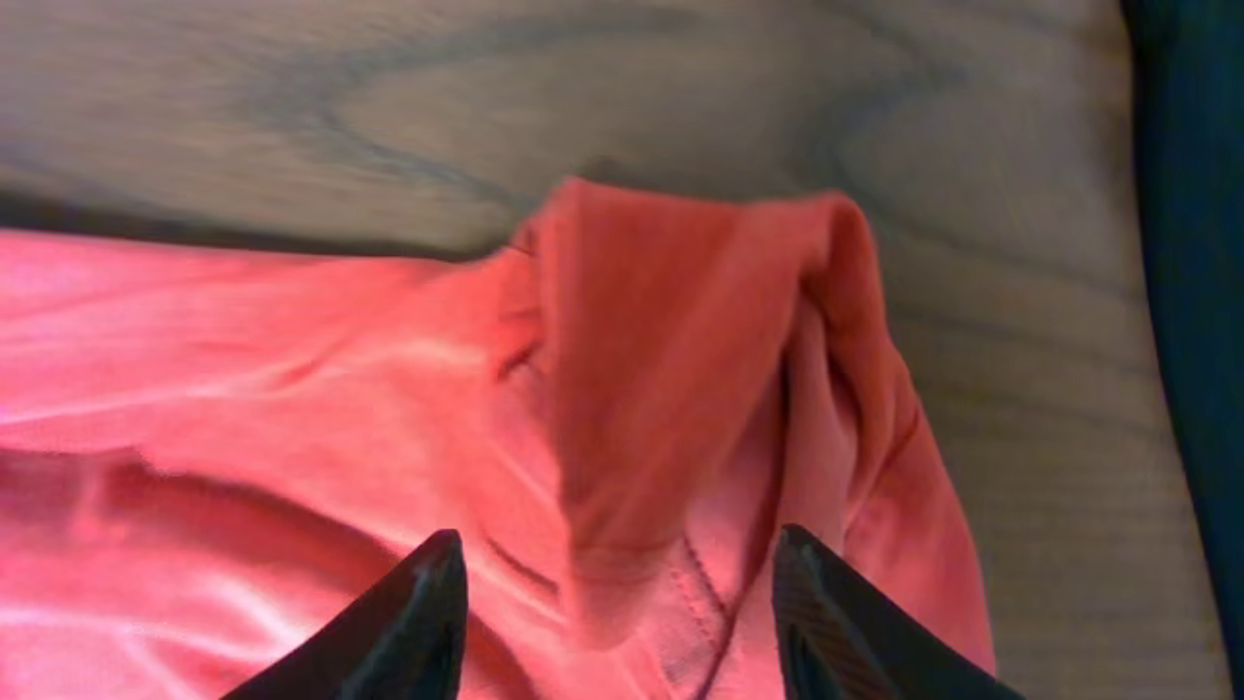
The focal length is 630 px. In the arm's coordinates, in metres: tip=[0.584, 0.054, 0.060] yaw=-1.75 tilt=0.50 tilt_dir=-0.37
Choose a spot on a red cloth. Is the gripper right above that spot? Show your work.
Red cloth: at (226, 483)
Spot straight below the gripper: (592, 506)
Gap right in the picture ≈ -0.090 m
Gap up in the picture ≈ 0.004 m
Picture right, in the arm's axes = (cos(yaw), sin(yaw)) = (cos(-1.75), sin(-1.75)) = (-0.178, -0.984)
Picture up, in the arm's axes = (-sin(yaw), cos(yaw)) = (0.984, -0.178)
Move = gap right · picture right + gap up · picture up = -0.090 · (-0.178, -0.984) + 0.004 · (0.984, -0.178) = (0.020, 0.088) m
Target = tip + move = (0.584, 0.054) + (0.020, 0.088) = (0.604, 0.142) m
Length of the move = √(0.020² + 0.088²) = 0.090 m
Lined up (within 0.02 m)? 0.090 ≥ 0.02, so no
